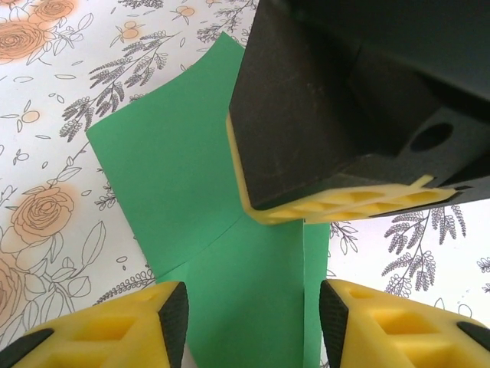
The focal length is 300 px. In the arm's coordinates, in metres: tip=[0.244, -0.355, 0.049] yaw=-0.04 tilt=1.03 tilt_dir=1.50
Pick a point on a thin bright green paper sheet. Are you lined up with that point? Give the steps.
Thin bright green paper sheet: pixel (253, 275)
Where the gripper would land if lowered straight down: (250, 311)
Offset right in the image ≈ 0.001 m
Offset up in the image ≈ 0.015 m
Image right, in the arm's axes = (cos(yaw), sin(yaw)) = (cos(-0.04), sin(-0.04)) = (0.999, -0.040)
Image up, in the arm's axes = (-sin(yaw), cos(yaw)) = (0.040, 0.999)
Move = offset right × image right + offset up × image up = 0.001 × (0.999, -0.040) + 0.015 × (0.040, 0.999) = (0.002, 0.015) m
Goal = tip + move = (0.244, -0.355) + (0.002, 0.015) = (0.246, -0.340) m
Length of the move = √(0.002² + 0.015²) = 0.015 m
Lined up (within 0.02 m)? 0.015 < 0.02, so yes
